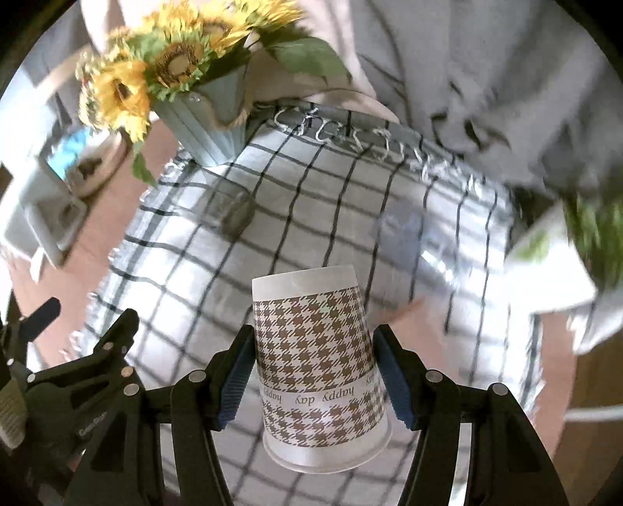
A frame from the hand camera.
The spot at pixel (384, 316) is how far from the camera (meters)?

0.265 m.

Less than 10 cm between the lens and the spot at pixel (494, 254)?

No.

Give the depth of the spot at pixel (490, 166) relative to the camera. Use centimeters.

27.5 cm.

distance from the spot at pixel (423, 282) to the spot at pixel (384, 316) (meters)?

0.070 m.

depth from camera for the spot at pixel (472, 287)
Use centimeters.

28.2 cm.

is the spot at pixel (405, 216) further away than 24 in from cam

No.

